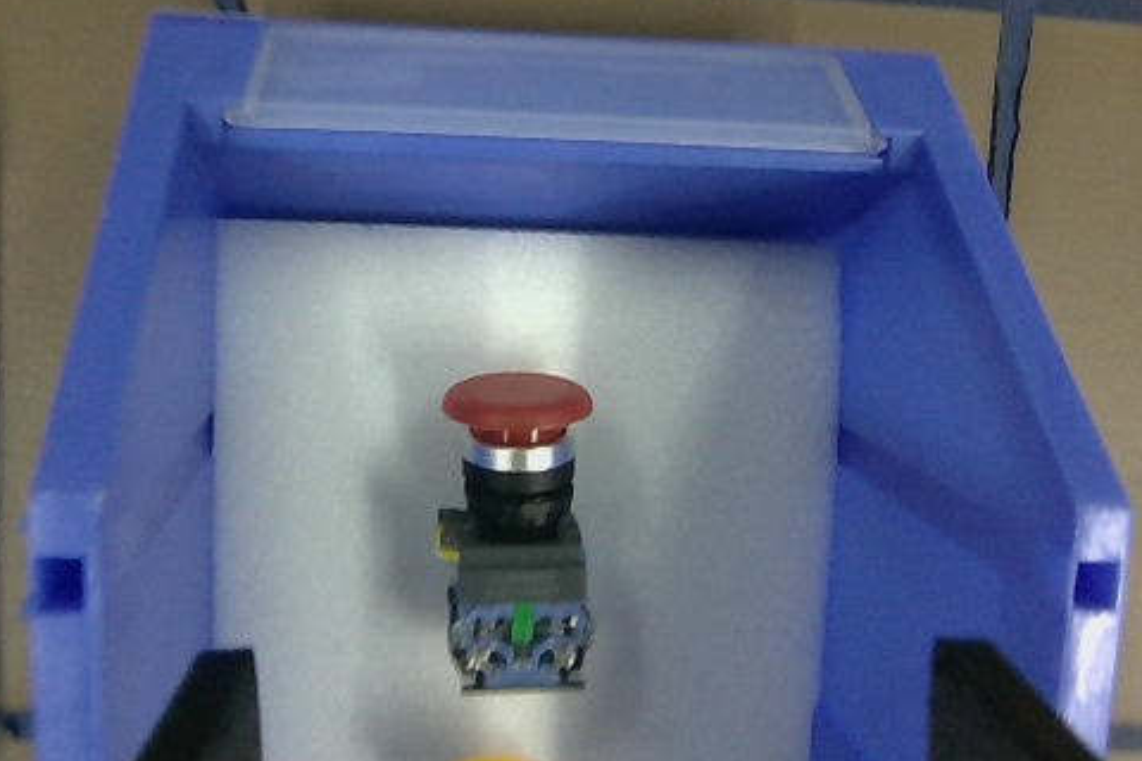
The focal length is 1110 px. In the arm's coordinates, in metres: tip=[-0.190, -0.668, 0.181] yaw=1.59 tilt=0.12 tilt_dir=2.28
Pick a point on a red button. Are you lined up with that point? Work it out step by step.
Red button: at (515, 519)
Spot straight below the gripper: (512, 490)
Error right in the image ~ 0.001 m
Error up in the image ~ -0.008 m
Image right, in the arm's axes = (cos(yaw), sin(yaw)) = (cos(1.59), sin(1.59)) = (-0.019, 1.000)
Image up, in the arm's axes = (-sin(yaw), cos(yaw)) = (-1.000, -0.019)
Move = error right * image right + error up * image up = 0.001 * (-0.019, 1.000) + (-0.008) * (-1.000, -0.019) = (0.008, 0.001) m
Goal = tip + move = (-0.190, -0.668) + (0.008, 0.001) = (-0.182, -0.667) m
Distance to move = sqrt(0.008**2 + 0.001**2) = 0.008 m
Lined up (within 0.02 m)? 0.008 < 0.02, so yes
